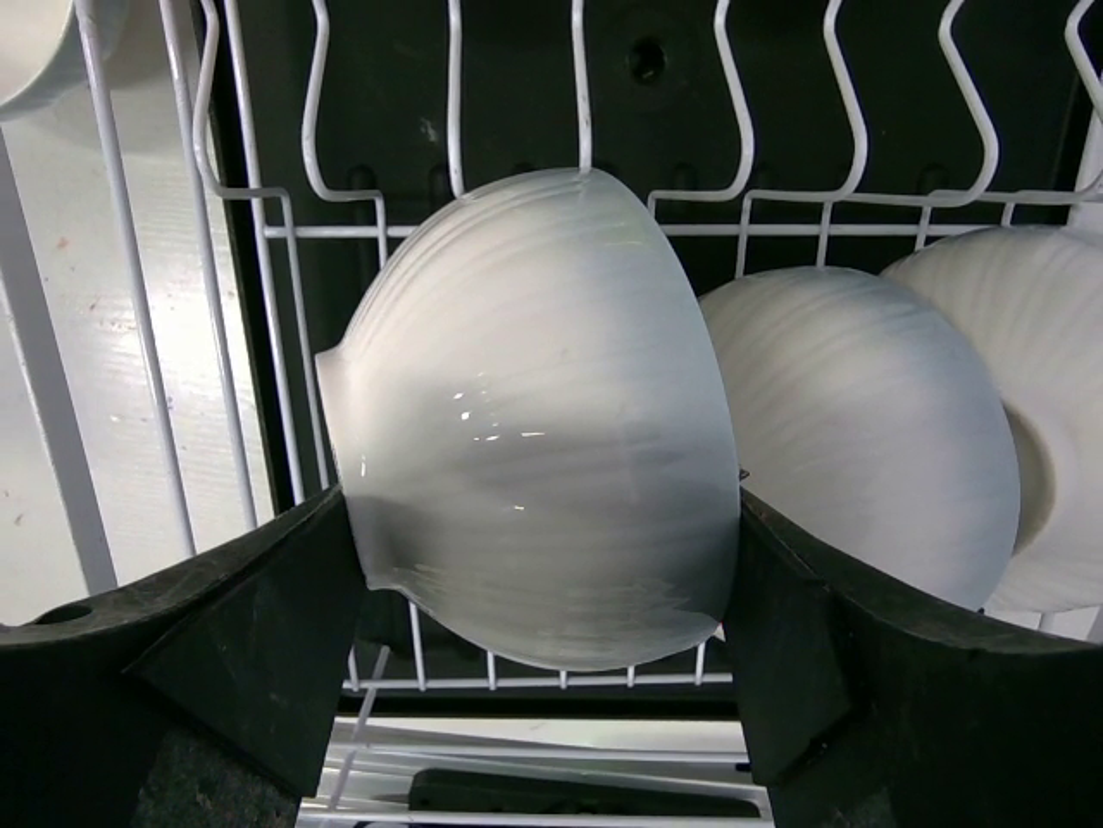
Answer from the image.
Question: The dish rack at x=748, y=214 and the white bowl at x=526, y=413: which of them is farther from the lens?
Answer: the dish rack

Question: Teleop here, how wide is the white bowl at x=526, y=413 so I can set the jaws? I need it in centimeters.
Answer: 7 centimeters

Question: Q: distance between the white bowl at x=526, y=413 and the dish rack at x=748, y=214? I need it in centimeters.
Answer: 16 centimeters

